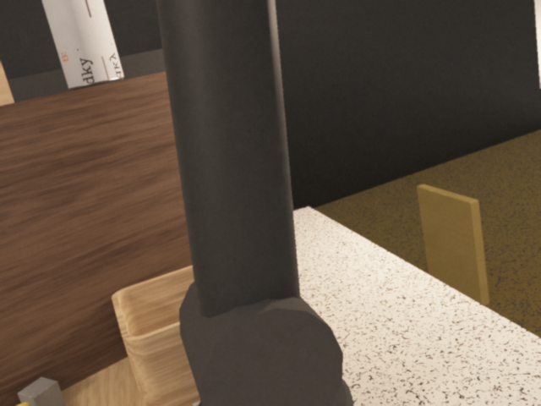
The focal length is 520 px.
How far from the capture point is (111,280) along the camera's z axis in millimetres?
586

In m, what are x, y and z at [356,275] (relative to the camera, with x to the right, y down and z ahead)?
(0.113, 0.095, 0.689)

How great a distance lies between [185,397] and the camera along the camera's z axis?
0.491m

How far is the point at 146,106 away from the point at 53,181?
131mm

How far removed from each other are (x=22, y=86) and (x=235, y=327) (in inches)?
32.80

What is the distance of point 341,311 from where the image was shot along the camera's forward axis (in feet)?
1.985

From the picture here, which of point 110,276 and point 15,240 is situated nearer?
point 15,240

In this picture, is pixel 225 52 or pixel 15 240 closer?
pixel 225 52

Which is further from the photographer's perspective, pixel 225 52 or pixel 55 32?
pixel 55 32

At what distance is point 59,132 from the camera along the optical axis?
21.20 inches

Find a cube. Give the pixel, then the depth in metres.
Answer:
(42, 393), 0.517 metres

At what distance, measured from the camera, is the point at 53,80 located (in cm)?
98.8

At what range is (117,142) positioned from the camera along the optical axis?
1.888 ft

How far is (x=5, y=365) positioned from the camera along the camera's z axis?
0.528 m

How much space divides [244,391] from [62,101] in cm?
35.8

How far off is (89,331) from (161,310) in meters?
0.081

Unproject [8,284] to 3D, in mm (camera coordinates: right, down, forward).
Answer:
(-261, 81, 523)

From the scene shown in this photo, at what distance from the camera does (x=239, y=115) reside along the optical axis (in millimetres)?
322
